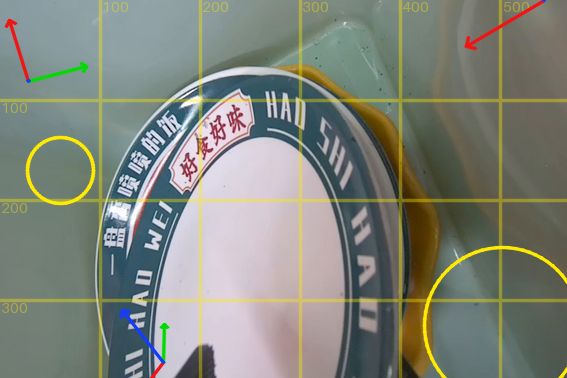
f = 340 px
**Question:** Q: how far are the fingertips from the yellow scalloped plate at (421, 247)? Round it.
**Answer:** 8 cm

